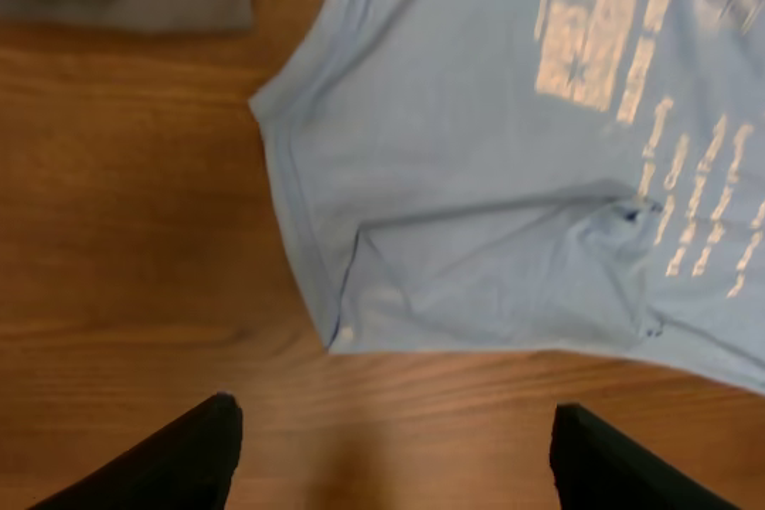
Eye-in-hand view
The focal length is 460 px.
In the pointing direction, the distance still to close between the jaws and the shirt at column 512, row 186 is 21 cm.
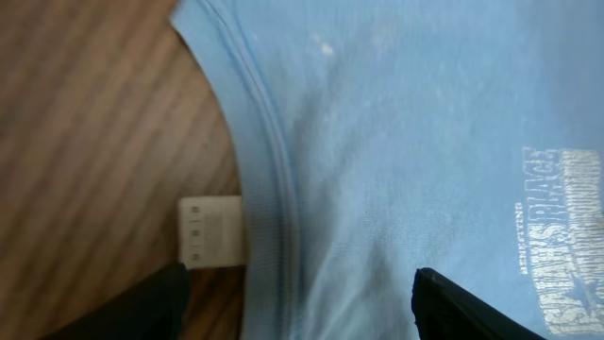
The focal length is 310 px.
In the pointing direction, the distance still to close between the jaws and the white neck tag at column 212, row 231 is 3 cm.
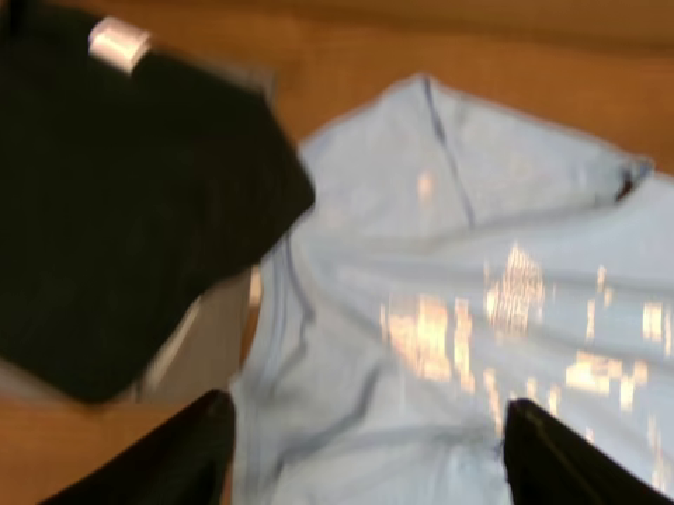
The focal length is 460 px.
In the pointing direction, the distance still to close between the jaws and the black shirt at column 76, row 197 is 17 cm.
